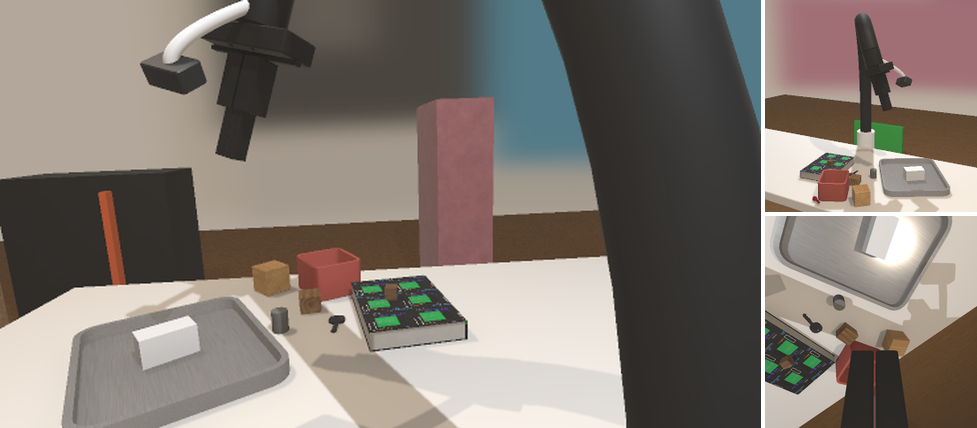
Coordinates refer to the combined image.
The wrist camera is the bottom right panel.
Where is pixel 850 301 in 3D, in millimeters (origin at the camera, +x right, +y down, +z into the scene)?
(-42, -42, 332)

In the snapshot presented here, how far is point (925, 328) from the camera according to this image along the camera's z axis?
1.361 ft

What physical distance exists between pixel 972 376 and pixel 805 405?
2.27 meters

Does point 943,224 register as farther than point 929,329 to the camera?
No

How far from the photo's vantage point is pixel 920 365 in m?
1.69

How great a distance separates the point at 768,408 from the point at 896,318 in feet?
1.32

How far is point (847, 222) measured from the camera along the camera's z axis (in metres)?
0.26

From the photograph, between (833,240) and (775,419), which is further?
(775,419)

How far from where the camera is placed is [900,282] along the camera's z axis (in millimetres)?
333

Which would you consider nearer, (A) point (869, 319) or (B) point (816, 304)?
(B) point (816, 304)

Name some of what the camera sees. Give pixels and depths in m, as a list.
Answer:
- book (774,345): 0.311 m
- key (813,325): 0.335 m
- cube (895,342): 0.353 m
- cap (838,302): 0.296 m
- block (880,235): 0.250 m
- tray (856,269): 0.301 m

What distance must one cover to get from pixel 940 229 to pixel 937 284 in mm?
110

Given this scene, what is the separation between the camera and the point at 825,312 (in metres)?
0.33

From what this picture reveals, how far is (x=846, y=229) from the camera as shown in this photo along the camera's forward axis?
266mm

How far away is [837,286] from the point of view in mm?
292

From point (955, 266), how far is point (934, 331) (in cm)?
17.1

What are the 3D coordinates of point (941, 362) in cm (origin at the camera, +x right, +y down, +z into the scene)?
(78.9, 45.5, 174.8)

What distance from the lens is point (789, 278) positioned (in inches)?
11.25
